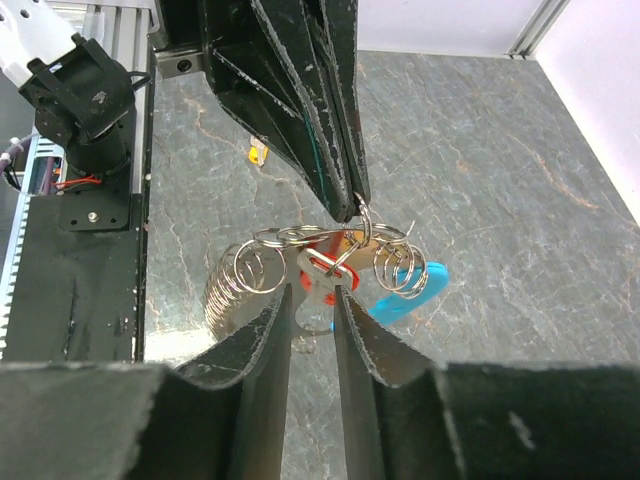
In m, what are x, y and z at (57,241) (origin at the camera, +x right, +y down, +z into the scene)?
(-0.281, 0.001, 0.417)

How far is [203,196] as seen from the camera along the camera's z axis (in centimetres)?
48.0

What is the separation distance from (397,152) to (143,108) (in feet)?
1.183

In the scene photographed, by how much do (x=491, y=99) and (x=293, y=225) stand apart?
44.6 centimetres

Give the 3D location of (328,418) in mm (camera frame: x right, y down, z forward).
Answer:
(10, 175, 384)

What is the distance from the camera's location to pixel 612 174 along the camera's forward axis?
0.636m

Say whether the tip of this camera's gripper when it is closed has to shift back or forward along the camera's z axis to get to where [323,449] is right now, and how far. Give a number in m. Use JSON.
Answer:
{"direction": "forward", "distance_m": 0.222}

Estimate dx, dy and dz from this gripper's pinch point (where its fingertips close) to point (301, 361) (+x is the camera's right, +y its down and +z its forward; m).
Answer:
(-0.015, 0.105, 0.258)

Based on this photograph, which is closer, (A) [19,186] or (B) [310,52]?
(B) [310,52]

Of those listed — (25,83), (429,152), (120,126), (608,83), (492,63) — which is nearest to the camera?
(25,83)

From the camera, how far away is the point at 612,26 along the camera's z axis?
64.7 cm

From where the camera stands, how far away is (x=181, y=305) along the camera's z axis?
412mm

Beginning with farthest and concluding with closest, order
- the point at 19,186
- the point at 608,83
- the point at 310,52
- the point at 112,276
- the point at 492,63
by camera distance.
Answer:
the point at 492,63
the point at 608,83
the point at 19,186
the point at 112,276
the point at 310,52

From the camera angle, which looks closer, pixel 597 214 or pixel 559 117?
pixel 597 214

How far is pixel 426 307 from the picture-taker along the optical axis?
0.461 m

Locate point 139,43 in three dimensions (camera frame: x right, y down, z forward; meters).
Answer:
(-0.271, -0.300, 0.588)

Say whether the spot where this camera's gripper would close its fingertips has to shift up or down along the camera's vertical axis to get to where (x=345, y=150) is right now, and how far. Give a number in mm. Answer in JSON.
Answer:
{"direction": "up", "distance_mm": 52}

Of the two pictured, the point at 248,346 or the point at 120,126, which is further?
the point at 120,126

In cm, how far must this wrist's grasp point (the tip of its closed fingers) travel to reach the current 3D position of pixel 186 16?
11.9

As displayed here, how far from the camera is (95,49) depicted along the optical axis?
35.7cm

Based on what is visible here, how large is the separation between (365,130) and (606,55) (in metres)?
0.452

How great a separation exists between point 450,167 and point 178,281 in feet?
1.346

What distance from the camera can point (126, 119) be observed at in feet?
1.659

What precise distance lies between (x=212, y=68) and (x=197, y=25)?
0.84 inches

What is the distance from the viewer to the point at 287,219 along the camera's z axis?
19.06 inches

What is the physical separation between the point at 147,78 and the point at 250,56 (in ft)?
1.216

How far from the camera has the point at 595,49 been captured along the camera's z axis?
0.675 metres
